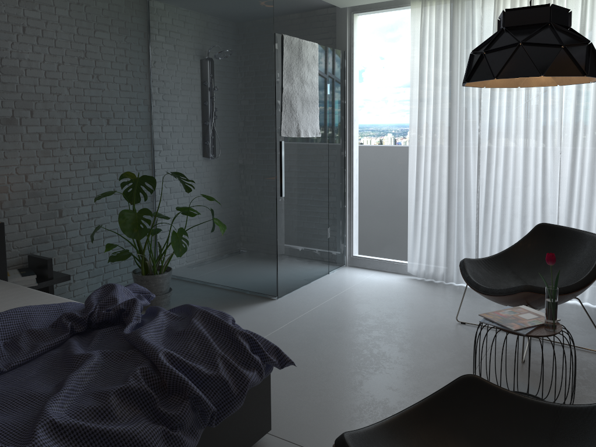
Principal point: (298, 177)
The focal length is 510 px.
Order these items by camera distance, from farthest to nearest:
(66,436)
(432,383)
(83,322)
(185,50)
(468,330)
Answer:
(185,50)
(468,330)
(432,383)
(83,322)
(66,436)

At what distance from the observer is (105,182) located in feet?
14.3

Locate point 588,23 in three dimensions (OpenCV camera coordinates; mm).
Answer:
(2158, -1144, 3816)

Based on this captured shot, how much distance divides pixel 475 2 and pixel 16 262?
13.4 feet

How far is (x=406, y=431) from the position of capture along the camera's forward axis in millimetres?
1739

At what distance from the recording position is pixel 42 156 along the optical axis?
388 cm

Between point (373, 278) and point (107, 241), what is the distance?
2.37 m

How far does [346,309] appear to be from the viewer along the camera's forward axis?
3.90 meters

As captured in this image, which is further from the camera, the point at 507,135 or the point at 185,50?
the point at 185,50

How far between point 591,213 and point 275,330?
251cm

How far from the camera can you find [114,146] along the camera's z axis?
14.5ft

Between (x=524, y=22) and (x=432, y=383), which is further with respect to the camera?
(x=432, y=383)

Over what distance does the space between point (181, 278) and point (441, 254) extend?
2357mm

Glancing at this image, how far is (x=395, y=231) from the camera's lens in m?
4.89

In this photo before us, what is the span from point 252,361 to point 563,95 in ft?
10.6

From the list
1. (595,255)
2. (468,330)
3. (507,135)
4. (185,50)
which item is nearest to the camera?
(595,255)

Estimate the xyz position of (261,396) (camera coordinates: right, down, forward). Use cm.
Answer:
(-16, 94, 221)

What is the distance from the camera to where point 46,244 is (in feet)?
12.9

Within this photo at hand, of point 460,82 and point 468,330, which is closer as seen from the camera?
point 468,330

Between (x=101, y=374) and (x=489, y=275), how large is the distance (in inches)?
105

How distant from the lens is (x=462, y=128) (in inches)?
172

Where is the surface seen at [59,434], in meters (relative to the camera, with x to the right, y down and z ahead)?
(-0.65, 0.70, 1.40)

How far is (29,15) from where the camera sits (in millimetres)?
3751
